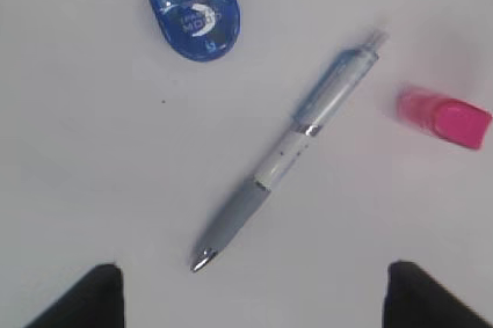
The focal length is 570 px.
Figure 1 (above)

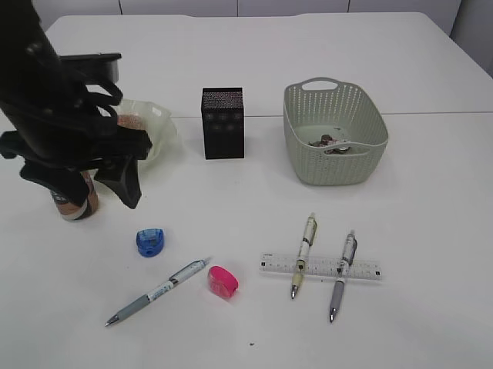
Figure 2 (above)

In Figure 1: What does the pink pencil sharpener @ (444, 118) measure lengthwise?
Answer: Estimated 46 mm.
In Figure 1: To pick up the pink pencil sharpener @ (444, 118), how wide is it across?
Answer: Somewhere near 19 mm.
